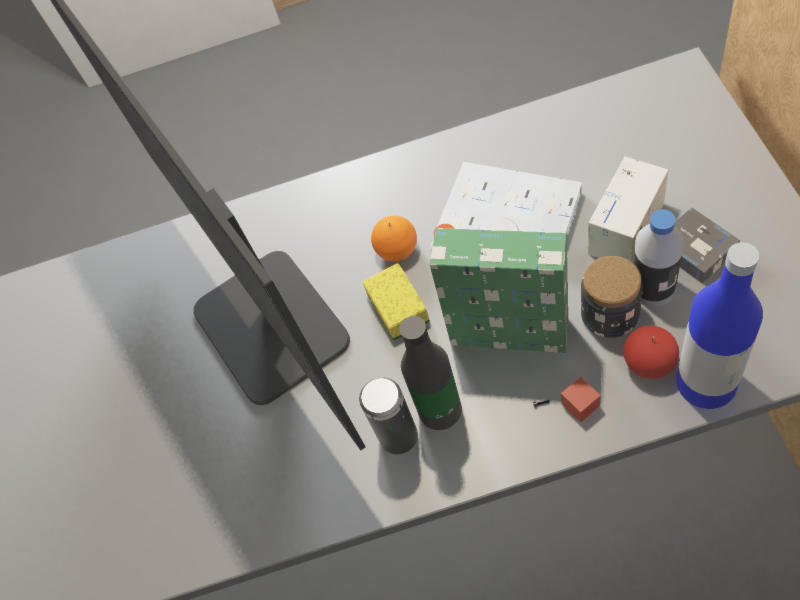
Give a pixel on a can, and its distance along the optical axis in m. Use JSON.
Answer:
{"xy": [388, 415], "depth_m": 1.054}

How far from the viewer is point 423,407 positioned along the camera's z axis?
1114 mm

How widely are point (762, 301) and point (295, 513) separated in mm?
685

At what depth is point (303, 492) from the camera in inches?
45.69

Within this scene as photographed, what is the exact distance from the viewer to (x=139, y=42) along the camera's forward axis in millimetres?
2607

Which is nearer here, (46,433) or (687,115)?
(46,433)

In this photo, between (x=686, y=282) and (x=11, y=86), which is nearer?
(x=686, y=282)

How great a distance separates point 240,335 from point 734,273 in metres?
0.70

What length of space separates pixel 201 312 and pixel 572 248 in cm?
56.0

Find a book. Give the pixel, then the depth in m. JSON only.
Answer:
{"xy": [511, 199], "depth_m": 1.309}

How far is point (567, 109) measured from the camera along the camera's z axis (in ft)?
4.64

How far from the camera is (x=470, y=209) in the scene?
4.305 ft

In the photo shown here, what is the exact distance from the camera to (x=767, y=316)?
117.3 centimetres

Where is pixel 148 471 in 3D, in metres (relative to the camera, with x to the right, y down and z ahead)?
(-0.348, 0.237, 1.216)

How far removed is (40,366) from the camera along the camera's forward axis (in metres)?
1.34

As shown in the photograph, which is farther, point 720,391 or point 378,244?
point 378,244

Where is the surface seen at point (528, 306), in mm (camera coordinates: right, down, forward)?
(162, 8, 1104)

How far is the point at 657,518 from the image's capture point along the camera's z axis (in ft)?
5.73

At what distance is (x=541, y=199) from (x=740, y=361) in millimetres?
403
